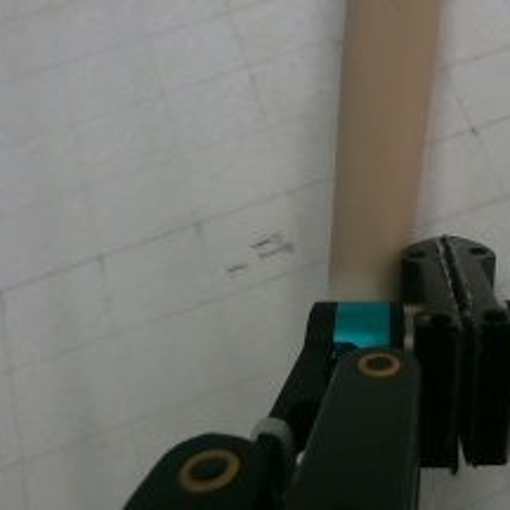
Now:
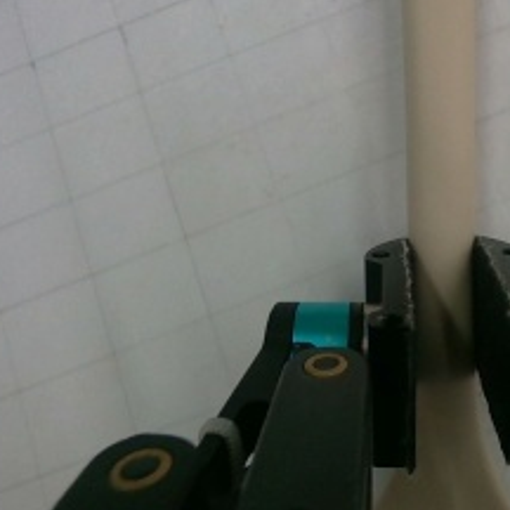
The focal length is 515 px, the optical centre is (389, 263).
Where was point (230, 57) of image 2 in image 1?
[112, 337]
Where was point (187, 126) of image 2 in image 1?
[55, 417]
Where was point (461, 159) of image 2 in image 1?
hidden
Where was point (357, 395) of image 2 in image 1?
on the gripper
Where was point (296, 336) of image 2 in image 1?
on the gripper
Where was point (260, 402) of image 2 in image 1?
on the gripper
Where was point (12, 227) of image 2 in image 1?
out of view
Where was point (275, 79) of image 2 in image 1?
[158, 366]
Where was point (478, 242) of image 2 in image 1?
on the gripper
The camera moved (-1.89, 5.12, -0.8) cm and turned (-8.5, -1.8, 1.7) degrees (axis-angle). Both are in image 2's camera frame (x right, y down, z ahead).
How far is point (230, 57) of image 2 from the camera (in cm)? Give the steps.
In image 1: (112, 337)
Lens distortion: small
With the camera's turn undone = (112, 337) rotated by (8.5, 1.8, -1.7) degrees = (137, 267)
Disparity in y = 267 − 57 = 210 px
Pixels from centre = 267 − 263 = 4 px
Depth = (focal length × move down − pixels from centre × move ahead) ÷ disparity = (515 × 5.12 − 4 × (-0.8)) ÷ 210 = (2636.8 − (-3.2)) ÷ 210 = 2640 ÷ 210 = 12.6 cm
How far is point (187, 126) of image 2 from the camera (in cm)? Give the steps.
In image 1: (55, 417)
Lens distortion: small
With the camera's turn undone = (55, 417) rotated by (8.5, 1.8, -1.7) degrees = (91, 344)
Disparity in y = 344 − 126 = 218 px
Pixels from centre = 344 − 263 = 81 px
Depth = (focal length × move down − pixels from centre × move ahead) ÷ disparity = (515 × 5.12 − 81 × (-0.8)) ÷ 218 = (2636.8 − (-64.8)) ÷ 218 = 2701.6 ÷ 218 = 12.4 cm
